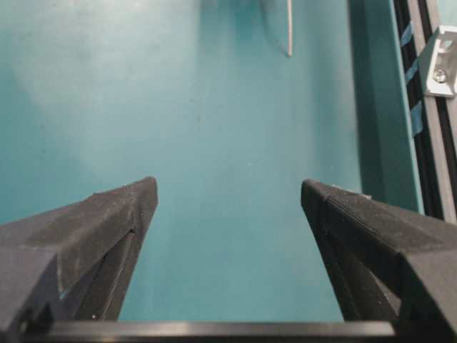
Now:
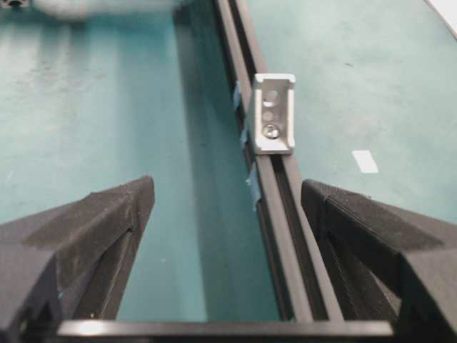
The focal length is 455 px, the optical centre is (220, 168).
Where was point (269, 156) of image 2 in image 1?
[435, 97]
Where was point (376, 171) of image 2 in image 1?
out of view
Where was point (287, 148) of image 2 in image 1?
[452, 93]
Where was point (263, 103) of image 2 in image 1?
[438, 50]
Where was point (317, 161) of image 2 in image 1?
out of view
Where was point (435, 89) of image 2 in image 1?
out of view
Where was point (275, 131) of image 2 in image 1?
[443, 76]
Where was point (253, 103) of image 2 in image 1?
[431, 50]
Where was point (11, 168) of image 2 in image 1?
[210, 76]
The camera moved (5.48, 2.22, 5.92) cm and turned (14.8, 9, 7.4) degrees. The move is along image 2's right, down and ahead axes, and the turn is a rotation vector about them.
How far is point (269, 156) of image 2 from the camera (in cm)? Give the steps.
Same point in image 1: (435, 97)
Lens distortion: small
Without the rotation = (435, 97) rotated by (-14.8, -9, -7.4) degrees = (348, 195)
Disparity in x = 348 - 269 = 79 px
Pixels from centre = 348 - 220 = 128 px
Depth = (focal length * move right - pixels from centre * move ahead) / disparity = (455 * 5.48 - 128 * 5.92) / 79 = (2493.4 - 757.76) / 79 = 1735.64 / 79 = 22.0 cm
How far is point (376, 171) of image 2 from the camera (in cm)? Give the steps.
Same point in image 1: out of view, so can't triangulate
Depth by eye ≈ 26.7 cm
